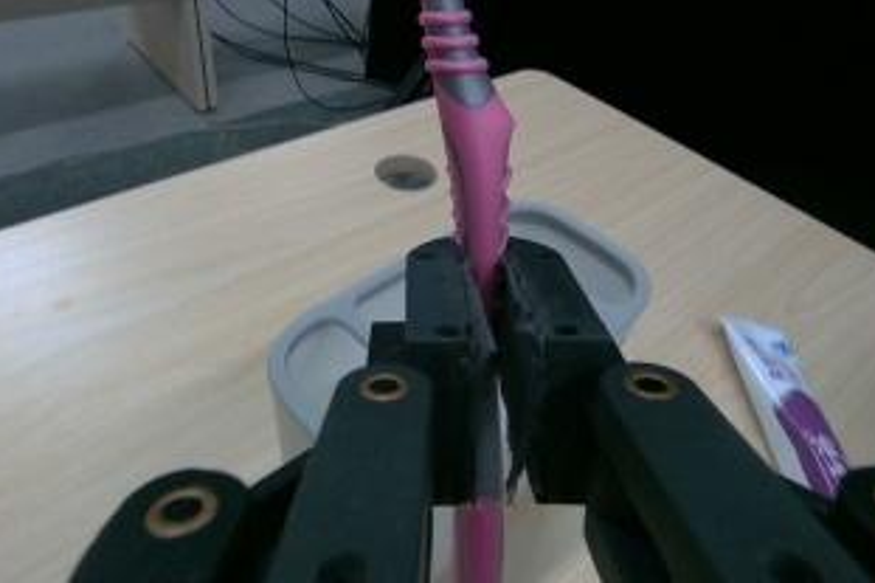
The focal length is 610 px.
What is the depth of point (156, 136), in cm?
170.6
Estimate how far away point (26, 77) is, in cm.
185.7
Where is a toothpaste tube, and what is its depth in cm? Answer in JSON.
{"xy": [800, 437], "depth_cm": 30.8}
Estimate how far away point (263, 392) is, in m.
0.320
